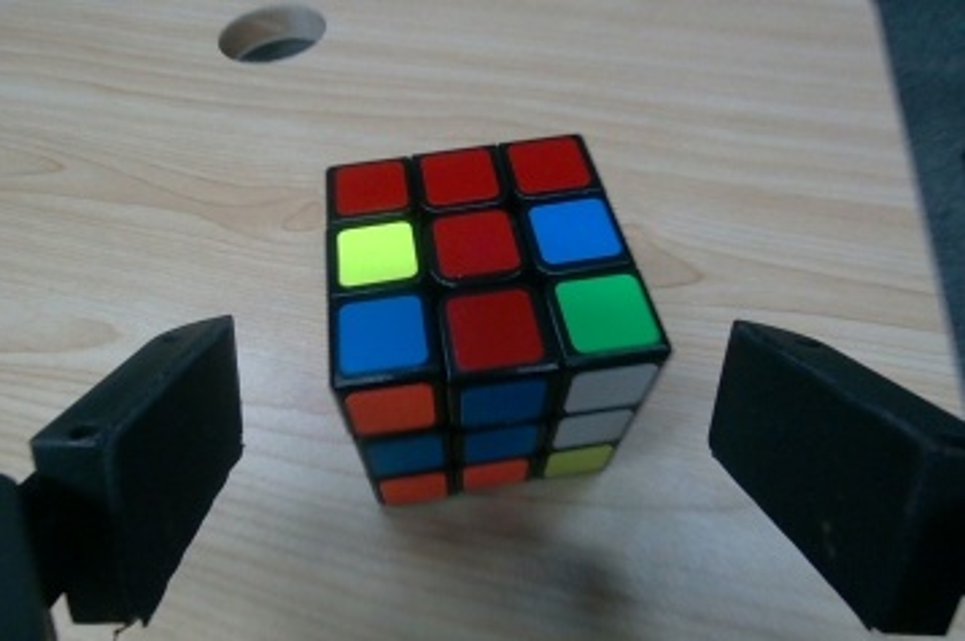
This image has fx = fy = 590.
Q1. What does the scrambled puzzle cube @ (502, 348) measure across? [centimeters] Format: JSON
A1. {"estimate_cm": 5.5}

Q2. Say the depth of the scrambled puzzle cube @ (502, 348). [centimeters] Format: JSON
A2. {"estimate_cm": 9.8}

